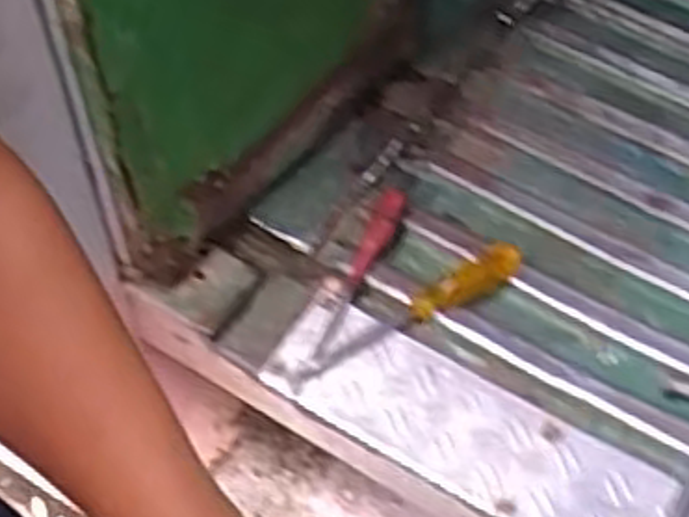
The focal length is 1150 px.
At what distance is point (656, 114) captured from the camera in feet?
3.562

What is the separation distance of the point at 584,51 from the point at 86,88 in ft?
1.789

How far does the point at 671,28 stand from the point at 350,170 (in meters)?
0.363

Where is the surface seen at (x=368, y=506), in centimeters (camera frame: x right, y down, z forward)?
(2.3, 23.6, 108.7)

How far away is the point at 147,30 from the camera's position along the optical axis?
0.789 m

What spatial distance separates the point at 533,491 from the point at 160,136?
0.391 metres

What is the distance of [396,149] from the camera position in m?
1.067

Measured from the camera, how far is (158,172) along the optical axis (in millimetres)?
883

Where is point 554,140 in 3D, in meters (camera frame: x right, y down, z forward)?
(0.197, -0.110, 1.074)

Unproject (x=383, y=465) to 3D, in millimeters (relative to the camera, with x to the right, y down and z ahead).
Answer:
(32, 167, 922)

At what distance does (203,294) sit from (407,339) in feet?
0.582

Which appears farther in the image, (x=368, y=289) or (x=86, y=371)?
(x=368, y=289)

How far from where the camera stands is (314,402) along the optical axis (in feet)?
3.047

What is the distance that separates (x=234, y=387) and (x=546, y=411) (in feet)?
0.854

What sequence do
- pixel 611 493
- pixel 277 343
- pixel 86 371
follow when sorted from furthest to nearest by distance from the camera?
pixel 277 343
pixel 611 493
pixel 86 371

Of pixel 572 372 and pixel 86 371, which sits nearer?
pixel 86 371

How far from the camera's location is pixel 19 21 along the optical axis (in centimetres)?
72.7

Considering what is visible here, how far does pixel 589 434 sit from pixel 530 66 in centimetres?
38.9

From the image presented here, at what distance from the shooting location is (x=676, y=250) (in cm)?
100.1

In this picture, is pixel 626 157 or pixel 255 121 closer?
pixel 255 121

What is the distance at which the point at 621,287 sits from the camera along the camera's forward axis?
0.982 m

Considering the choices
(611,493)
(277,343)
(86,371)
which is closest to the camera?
(86,371)

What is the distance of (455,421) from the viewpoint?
91.2cm
